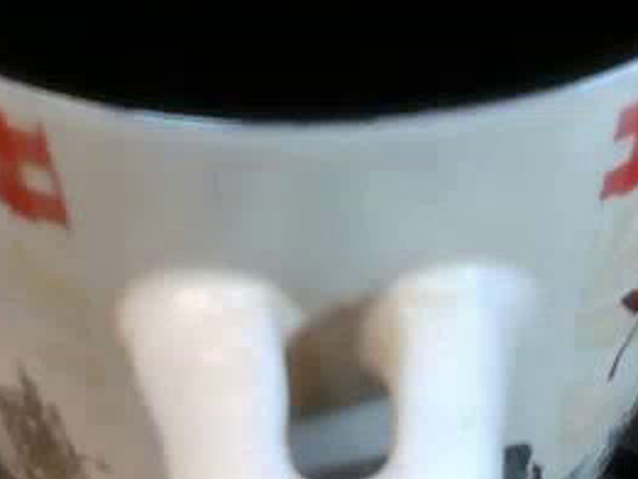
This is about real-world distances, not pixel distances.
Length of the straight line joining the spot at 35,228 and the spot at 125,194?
Between the spot at 35,228 and the spot at 125,194, the distance is 0.01m.
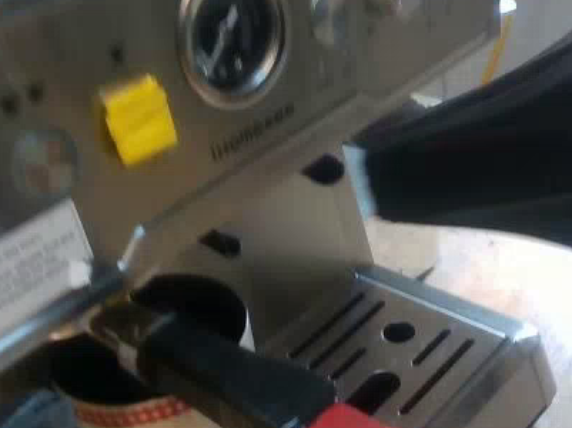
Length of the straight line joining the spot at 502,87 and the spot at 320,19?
Between the spot at 502,87 and the spot at 320,19, the distance is 0.09m.
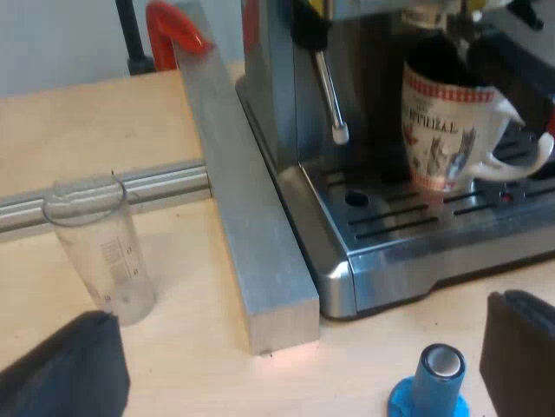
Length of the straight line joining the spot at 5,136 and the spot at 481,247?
Between the spot at 5,136 and the spot at 481,247, the distance is 0.51m.
